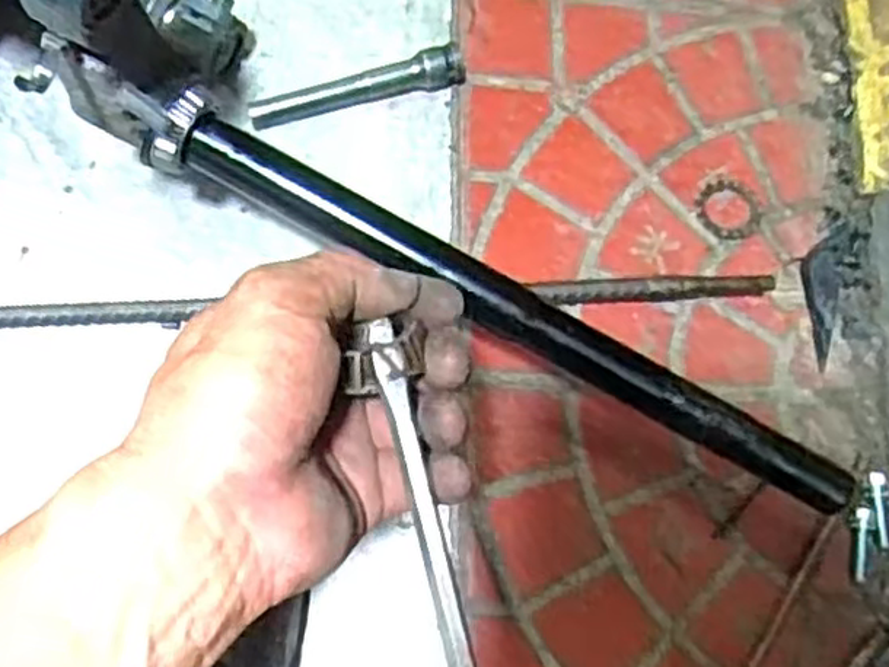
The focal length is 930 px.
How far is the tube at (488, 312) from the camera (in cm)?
44.3
